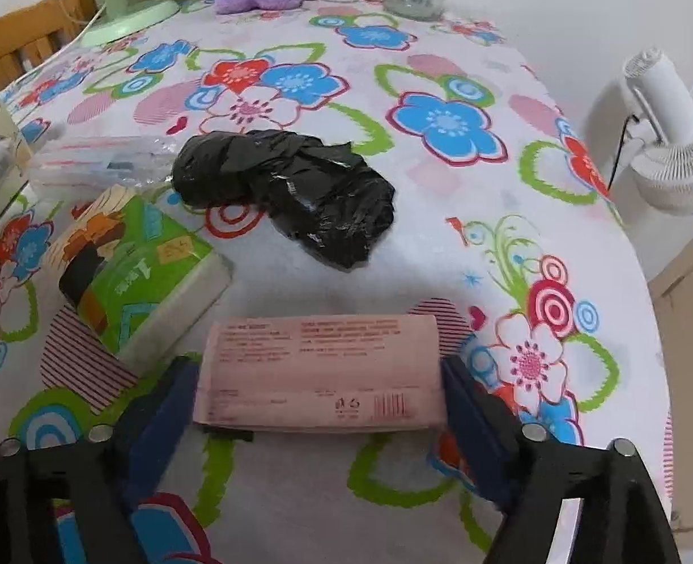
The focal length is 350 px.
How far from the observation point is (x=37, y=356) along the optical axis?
0.108m

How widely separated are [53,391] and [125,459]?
0.086 meters

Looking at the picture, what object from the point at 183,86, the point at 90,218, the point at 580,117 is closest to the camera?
the point at 90,218

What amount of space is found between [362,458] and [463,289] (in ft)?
0.258

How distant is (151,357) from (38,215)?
0.473ft

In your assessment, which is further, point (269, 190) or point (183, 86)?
point (183, 86)

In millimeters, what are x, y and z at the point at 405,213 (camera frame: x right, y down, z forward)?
(28, -32, 161)

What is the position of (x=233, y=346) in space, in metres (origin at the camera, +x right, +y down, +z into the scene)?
(-0.038, 0.022, 0.113)

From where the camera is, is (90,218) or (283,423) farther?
(90,218)

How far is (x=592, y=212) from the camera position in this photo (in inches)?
6.94

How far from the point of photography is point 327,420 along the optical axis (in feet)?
0.332

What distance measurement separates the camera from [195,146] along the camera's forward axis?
0.452 feet

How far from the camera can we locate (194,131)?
18.9 centimetres

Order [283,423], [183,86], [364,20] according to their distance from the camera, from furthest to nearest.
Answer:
1. [364,20]
2. [183,86]
3. [283,423]

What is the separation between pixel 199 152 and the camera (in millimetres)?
134

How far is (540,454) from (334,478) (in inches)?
2.58

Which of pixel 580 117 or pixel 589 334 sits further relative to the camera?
pixel 580 117

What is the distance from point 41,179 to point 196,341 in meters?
0.156

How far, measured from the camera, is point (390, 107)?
21.2 cm

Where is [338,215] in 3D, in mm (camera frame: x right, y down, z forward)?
(-3, -24, 124)

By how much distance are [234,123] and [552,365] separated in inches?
8.55

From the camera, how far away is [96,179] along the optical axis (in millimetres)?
144

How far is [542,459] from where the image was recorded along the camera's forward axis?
6.3cm
